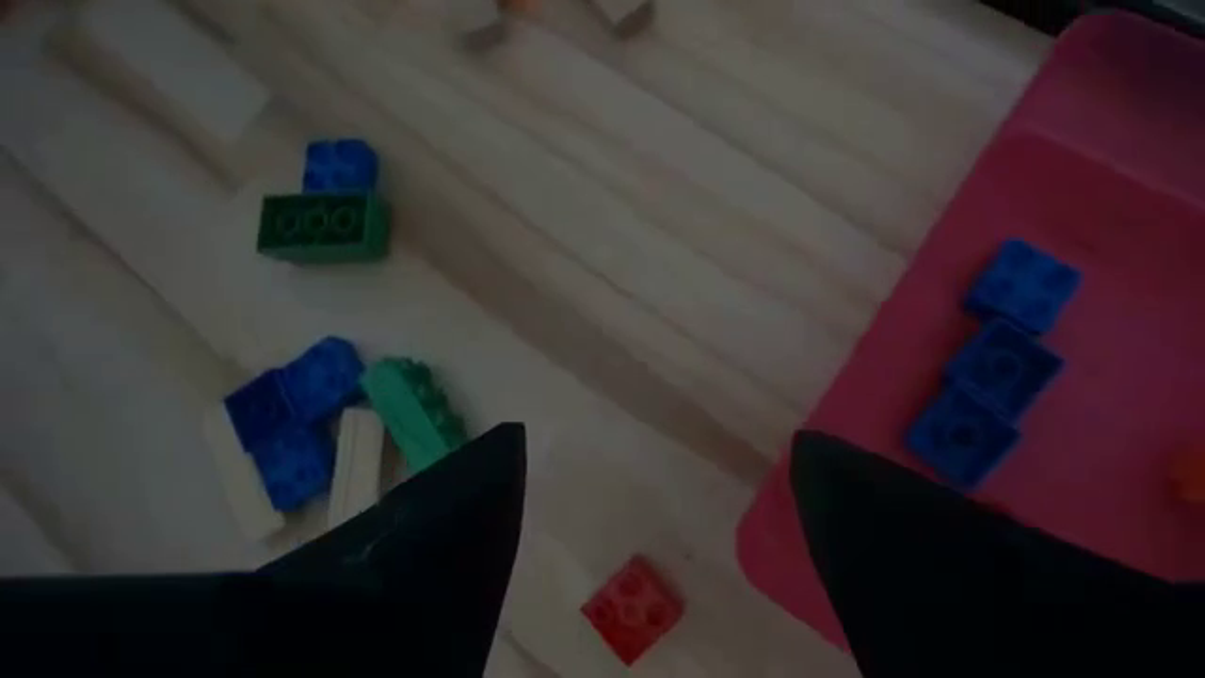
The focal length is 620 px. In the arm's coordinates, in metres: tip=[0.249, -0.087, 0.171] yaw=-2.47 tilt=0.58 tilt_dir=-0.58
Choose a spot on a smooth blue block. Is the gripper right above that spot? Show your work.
Smooth blue block: at (321, 377)
Going straight down, the gripper lands at: (709, 452)
Error right in the picture: about -0.189 m
Error up in the picture: about 0.037 m
Picture right, in the arm's axes = (cos(yaw), sin(yaw)) = (cos(-2.47), sin(-2.47)) = (-0.783, -0.622)
Picture up, in the arm's axes = (-sin(yaw), cos(yaw)) = (0.622, -0.783)
Move = error right * picture right + error up * picture up = -0.189 * (-0.783, -0.622) + 0.037 * (0.622, -0.783) = (0.171, 0.089) m
New position = tip + move = (0.249, -0.087) + (0.171, 0.089) = (0.420, 0.002) m
Distance to move = sqrt(0.171^2 + 0.089^2) = 0.193 m
Lined up (within 0.02 m)? 0.193 >= 0.02, so no
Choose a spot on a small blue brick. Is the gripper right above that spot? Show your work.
Small blue brick: at (1027, 285)
Going straight down, the gripper lands at: (709, 452)
Error right in the picture: about 0.135 m
Error up in the picture: about 0.069 m
Picture right, in the arm's axes = (cos(yaw), sin(yaw)) = (cos(-2.47), sin(-2.47)) = (-0.783, -0.622)
Picture up, in the arm's axes = (-sin(yaw), cos(yaw)) = (0.622, -0.783)
Move = error right * picture right + error up * picture up = 0.135 * (-0.783, -0.622) + 0.069 * (0.622, -0.783) = (-0.063, -0.138) m
New position = tip + move = (0.249, -0.087) + (-0.063, -0.138) = (0.186, -0.225) m
Distance to move = sqrt((-0.063)^2 + (-0.138)^2) = 0.152 m
Lined up (within 0.02 m)? 0.152 >= 0.02, so no
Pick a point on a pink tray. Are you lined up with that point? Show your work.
Pink tray: at (1085, 181)
Going straight down, the gripper lands at: (709, 452)
Error right in the picture: about 0.176 m
Error up in the picture: about 0.123 m
Picture right, in the arm's axes = (cos(yaw), sin(yaw)) = (cos(-2.47), sin(-2.47)) = (-0.783, -0.622)
Picture up, in the arm's axes = (-sin(yaw), cos(yaw)) = (0.622, -0.783)
Move = error right * picture right + error up * picture up = 0.176 * (-0.783, -0.622) + 0.123 * (0.622, -0.783) = (-0.061, -0.206) m
New position = tip + move = (0.249, -0.087) + (-0.061, -0.206) = (0.188, -0.293) m
Distance to move = sqrt((-0.061)^2 + (-0.206)^2) = 0.215 m
Lined up (within 0.02 m)? 0.215 >= 0.02, so no
